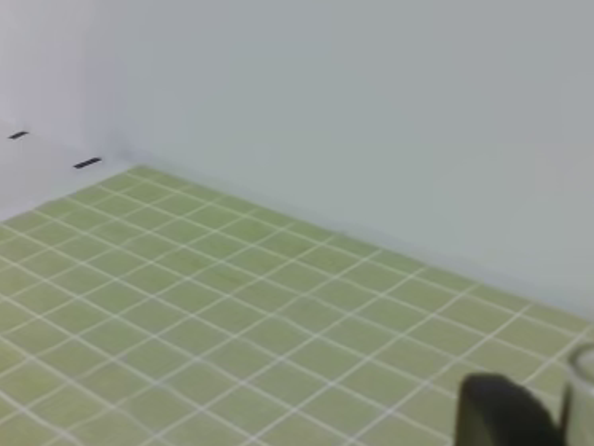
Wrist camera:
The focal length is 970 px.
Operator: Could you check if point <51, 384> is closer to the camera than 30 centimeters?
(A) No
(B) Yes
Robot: A
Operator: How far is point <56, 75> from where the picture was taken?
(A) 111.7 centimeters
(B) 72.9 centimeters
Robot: A
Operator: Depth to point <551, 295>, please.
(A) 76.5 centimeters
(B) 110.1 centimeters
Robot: A
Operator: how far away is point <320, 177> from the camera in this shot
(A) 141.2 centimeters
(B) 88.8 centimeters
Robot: B
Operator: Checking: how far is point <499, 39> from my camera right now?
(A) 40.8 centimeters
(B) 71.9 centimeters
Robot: B
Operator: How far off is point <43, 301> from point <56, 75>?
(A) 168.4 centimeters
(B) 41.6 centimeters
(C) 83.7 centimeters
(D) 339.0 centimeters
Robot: B
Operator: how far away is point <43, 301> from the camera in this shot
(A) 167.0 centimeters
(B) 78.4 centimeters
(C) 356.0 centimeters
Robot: B
